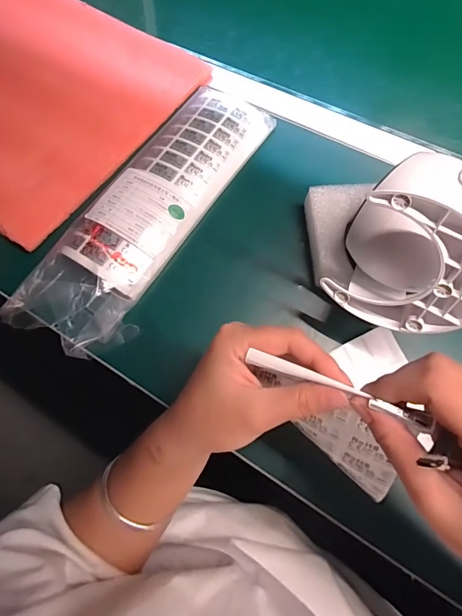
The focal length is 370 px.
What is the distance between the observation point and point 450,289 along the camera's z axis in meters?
0.262

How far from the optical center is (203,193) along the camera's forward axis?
388 mm

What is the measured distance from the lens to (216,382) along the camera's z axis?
0.809 feet

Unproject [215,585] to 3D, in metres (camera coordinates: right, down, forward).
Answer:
(-0.011, 0.174, 0.291)

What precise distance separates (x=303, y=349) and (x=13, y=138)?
1.256 ft

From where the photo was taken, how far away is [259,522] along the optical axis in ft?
1.391

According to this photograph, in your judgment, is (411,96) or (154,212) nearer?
(154,212)

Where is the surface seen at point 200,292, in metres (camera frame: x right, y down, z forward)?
(-0.031, -0.023, 0.385)

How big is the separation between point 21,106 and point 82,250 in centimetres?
20.8

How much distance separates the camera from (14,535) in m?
0.291

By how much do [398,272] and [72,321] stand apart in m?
0.295

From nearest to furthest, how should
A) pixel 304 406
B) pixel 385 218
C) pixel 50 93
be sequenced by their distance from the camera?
pixel 304 406 < pixel 385 218 < pixel 50 93

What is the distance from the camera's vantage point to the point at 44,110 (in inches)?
15.87

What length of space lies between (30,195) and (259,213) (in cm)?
25.2

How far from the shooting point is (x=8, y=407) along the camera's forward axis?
1488mm

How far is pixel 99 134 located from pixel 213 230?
0.190 metres

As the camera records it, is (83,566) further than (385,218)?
Yes

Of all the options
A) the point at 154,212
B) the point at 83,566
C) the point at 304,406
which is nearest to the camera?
the point at 304,406

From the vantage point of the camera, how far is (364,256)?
12.30 inches

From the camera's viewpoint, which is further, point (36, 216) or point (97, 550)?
point (36, 216)

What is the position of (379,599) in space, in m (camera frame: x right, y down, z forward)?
(0.143, 0.268, 0.432)

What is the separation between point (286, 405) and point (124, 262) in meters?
0.213

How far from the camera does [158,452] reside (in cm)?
27.2
